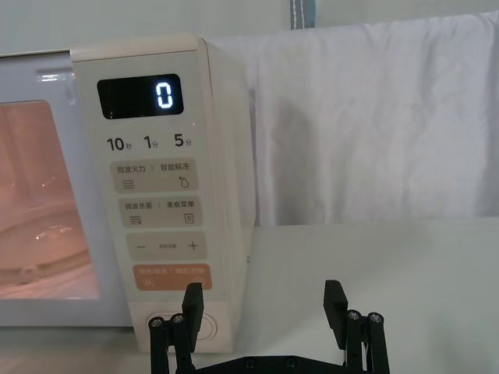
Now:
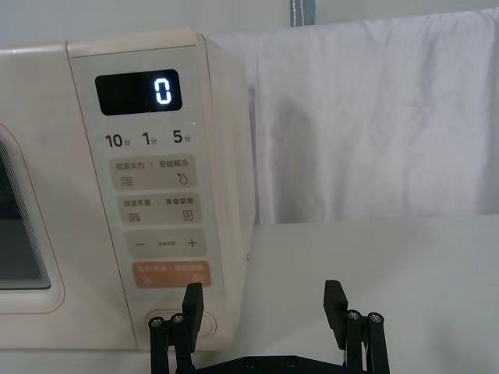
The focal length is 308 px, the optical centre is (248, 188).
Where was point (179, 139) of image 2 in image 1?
[180, 142]
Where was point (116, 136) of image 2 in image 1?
[118, 140]
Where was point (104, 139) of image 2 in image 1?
[105, 142]
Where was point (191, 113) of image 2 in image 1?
[191, 116]
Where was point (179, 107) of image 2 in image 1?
[181, 111]
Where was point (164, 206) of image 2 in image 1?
[166, 209]
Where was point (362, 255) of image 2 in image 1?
[363, 258]
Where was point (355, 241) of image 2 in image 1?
[355, 244]
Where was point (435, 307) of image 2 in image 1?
[435, 309]
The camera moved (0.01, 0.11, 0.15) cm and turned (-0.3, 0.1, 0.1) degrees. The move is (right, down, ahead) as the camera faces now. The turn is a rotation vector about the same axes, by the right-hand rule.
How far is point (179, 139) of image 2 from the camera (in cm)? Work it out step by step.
In image 1: (180, 142)
Lens distortion: small
With the camera's turn undone = (180, 142) rotated by (0.3, -0.1, -0.1) degrees = (179, 140)
Shift in y = 140 - 139 = 1 px, too small to triangulate
Depth by eye ~ 19.4 cm
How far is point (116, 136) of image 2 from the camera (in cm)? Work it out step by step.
In image 1: (118, 140)
Lens distortion: small
With the camera's turn undone = (118, 140) rotated by (0.3, -0.1, -0.1) degrees = (117, 139)
Shift in y = 139 - 136 = 3 px, too small to triangulate
Depth by eye ~ 19.6 cm
